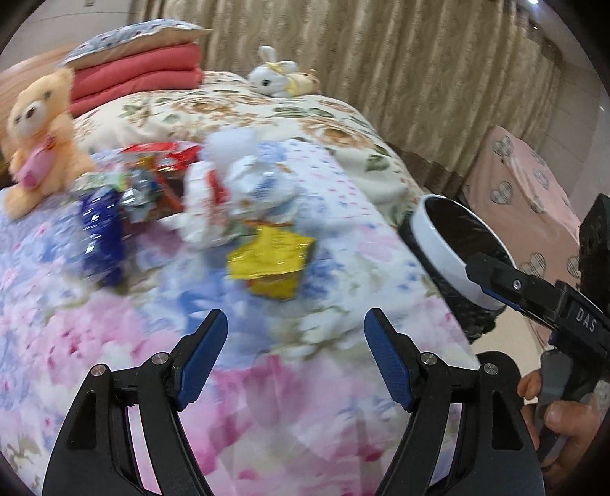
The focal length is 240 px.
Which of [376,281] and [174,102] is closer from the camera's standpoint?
[376,281]

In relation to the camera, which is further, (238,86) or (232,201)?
(238,86)

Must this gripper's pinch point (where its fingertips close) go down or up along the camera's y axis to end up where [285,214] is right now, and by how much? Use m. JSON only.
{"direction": "up", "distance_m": 0.063}

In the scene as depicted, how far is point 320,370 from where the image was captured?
0.473 feet

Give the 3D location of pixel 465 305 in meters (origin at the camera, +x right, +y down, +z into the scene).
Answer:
(0.192, 0.062, 0.207)

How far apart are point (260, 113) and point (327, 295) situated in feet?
1.751

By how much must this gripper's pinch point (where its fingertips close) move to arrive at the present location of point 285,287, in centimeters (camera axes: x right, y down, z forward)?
(-0.5, -0.8, 3.8)

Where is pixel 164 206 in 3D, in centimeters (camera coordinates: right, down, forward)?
(-11.3, -3.9, 18.1)

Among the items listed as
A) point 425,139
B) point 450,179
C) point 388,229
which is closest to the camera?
point 388,229

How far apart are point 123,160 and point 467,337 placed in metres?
0.506

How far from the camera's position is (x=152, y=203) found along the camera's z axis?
0.176 m

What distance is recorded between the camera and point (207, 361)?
8.6 centimetres

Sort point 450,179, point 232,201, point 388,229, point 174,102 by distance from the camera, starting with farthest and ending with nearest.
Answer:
point 450,179 > point 174,102 > point 388,229 > point 232,201

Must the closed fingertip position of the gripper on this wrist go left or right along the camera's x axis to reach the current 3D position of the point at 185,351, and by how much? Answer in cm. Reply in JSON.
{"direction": "left", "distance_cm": 4.1}

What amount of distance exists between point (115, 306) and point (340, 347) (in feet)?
0.586

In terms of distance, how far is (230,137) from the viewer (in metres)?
0.218

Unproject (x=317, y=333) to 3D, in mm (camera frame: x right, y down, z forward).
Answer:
(17, 59, 158)

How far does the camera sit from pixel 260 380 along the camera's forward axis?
0.131 metres

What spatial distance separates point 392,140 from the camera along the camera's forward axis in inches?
58.34

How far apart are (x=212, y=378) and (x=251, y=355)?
0.104ft

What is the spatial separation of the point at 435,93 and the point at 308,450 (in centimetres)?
190.8

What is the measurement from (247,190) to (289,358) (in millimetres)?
121

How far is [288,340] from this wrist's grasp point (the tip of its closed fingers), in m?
0.040

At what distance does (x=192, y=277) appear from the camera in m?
0.181

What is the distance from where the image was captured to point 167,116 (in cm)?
43.9

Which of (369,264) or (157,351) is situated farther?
(369,264)

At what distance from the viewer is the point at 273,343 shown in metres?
0.155
